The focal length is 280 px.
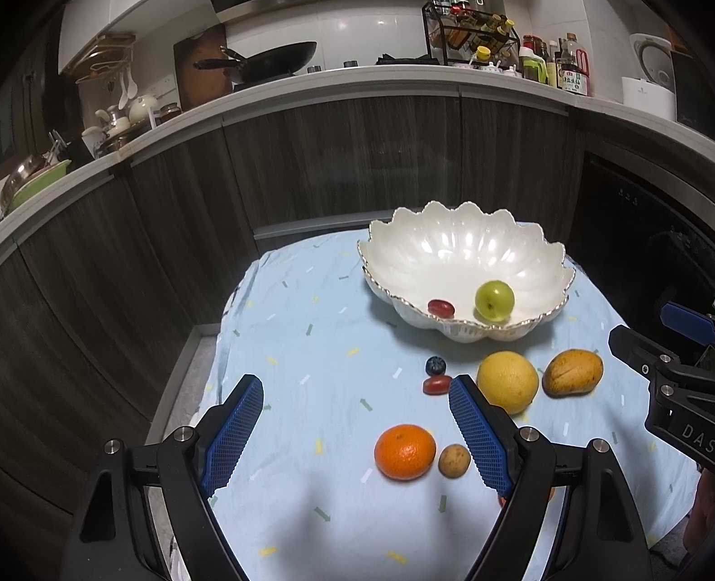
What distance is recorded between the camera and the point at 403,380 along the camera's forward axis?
26.4 cm

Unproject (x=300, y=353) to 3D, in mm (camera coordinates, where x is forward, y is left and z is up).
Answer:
(302, 64, -71)

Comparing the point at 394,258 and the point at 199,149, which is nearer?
the point at 394,258

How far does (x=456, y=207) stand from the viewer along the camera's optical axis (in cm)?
70.9

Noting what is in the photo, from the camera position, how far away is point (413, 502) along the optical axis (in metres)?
0.166

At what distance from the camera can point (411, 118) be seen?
0.567m

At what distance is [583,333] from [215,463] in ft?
1.268

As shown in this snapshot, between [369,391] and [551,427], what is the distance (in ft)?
0.613

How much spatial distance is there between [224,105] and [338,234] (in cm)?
44.0

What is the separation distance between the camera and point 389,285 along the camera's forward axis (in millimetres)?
355

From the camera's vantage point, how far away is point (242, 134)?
0.570 meters

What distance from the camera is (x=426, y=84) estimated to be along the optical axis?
0.509 metres

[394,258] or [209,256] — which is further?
[209,256]

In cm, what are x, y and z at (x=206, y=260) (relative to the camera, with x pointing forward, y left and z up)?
(79.4, 48.2, 10.0)

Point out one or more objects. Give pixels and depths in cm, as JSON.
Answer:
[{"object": "pale blue tablecloth", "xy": [313, 358], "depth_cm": 29.5}, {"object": "blueberry", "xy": [436, 365], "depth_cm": 26.2}, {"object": "orange", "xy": [405, 452], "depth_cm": 17.2}, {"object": "small brown fruit", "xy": [454, 460], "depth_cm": 17.2}]

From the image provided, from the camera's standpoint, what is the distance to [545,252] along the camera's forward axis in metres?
0.330

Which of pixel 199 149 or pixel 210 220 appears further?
pixel 210 220

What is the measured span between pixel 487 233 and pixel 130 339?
3.047 feet
